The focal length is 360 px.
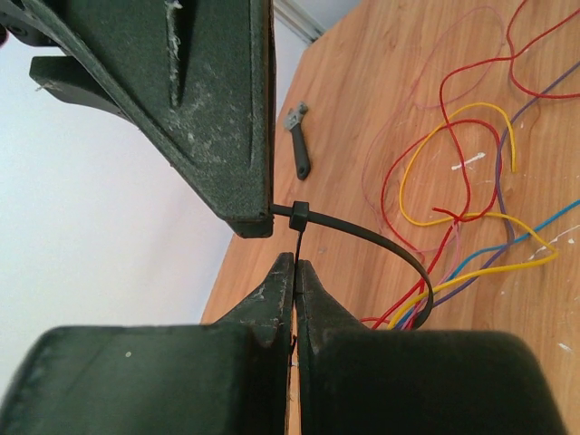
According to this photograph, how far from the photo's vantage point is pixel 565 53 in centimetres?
23.3

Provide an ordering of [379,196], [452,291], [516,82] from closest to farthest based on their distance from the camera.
[452,291] → [516,82] → [379,196]

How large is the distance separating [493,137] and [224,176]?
23.3 cm

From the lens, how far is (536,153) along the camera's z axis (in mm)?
219

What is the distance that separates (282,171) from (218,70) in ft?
1.466

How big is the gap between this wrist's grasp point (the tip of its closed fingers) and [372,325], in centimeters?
14.6

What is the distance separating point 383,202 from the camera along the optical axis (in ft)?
1.044

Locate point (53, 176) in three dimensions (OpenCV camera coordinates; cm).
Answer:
(-33.8, -6.2, 48.7)

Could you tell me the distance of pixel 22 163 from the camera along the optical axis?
0.468m

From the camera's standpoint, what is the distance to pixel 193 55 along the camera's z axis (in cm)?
9.2

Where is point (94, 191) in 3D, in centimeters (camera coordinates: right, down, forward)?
(-29.4, -4.2, 51.4)

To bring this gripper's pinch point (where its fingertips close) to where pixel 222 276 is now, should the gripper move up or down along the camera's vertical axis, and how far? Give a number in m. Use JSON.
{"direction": "down", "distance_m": 0.069}

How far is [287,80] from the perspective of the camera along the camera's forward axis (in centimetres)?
72.5

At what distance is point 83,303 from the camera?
492mm

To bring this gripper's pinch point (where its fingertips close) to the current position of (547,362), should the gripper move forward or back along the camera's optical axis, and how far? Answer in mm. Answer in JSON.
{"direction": "forward", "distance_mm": 20}

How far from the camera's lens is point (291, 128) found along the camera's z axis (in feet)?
1.848

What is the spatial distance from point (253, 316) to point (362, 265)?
0.757 feet

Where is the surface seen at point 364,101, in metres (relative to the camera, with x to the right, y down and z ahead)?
(0.084, -0.143, 0.426)

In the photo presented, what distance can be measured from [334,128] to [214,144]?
1.282 feet

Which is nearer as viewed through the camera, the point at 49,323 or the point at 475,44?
the point at 475,44

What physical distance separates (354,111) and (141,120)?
37.9 centimetres

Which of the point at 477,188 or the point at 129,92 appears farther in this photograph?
the point at 477,188

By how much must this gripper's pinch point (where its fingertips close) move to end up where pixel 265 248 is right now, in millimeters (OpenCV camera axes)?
(-38, 19, 320)

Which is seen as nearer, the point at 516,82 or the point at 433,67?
the point at 516,82

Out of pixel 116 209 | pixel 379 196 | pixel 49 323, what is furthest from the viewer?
pixel 116 209

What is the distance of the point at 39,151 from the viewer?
481 millimetres

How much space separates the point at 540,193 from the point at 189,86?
0.208m
